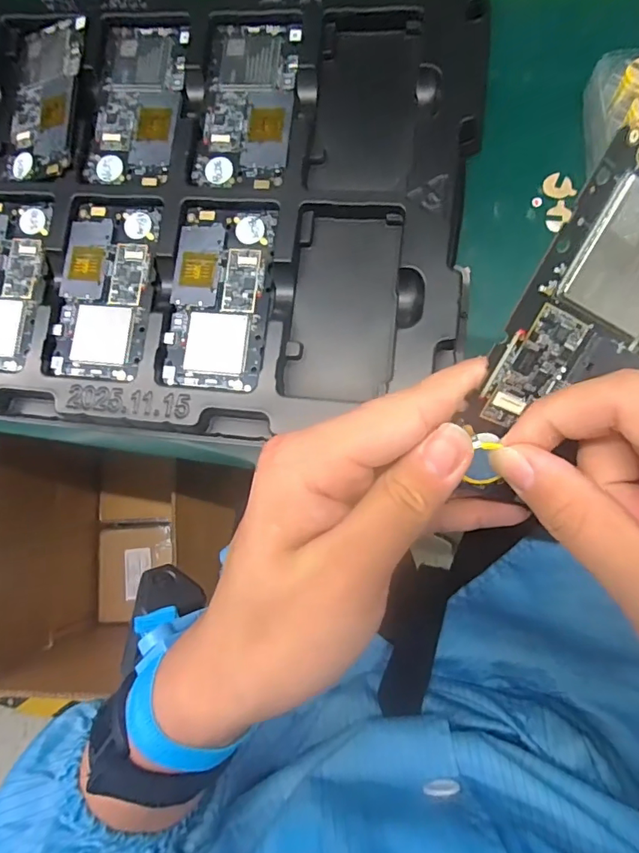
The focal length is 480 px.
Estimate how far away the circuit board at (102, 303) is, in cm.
34.2
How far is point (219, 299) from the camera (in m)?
0.33
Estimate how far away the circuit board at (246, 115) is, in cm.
34.5
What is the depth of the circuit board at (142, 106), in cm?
35.7
